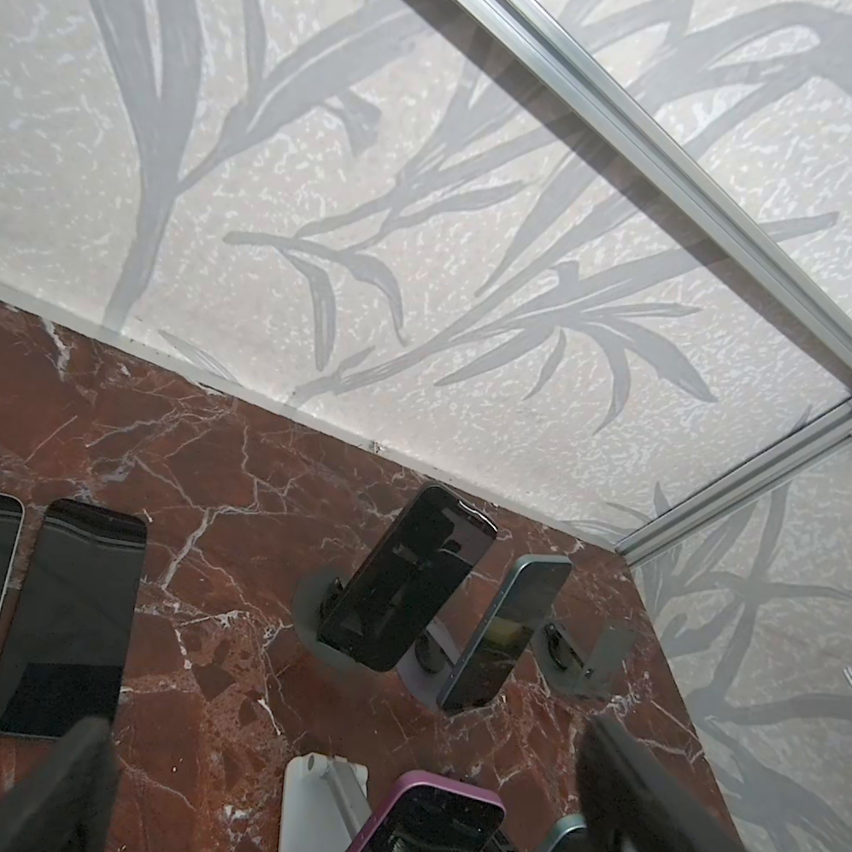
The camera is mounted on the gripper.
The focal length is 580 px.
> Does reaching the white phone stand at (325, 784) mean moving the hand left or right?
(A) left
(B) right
A
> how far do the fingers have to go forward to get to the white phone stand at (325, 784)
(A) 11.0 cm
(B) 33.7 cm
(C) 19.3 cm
C
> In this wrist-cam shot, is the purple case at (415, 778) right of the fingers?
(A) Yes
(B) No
A
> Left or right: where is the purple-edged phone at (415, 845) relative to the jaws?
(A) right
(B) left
A
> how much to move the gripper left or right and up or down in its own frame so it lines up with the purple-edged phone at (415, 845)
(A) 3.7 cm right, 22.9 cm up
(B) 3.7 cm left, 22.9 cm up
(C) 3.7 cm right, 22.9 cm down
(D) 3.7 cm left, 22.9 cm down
C
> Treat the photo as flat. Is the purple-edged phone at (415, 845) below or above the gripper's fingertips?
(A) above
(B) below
B
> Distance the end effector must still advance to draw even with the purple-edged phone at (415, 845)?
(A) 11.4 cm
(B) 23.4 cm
A
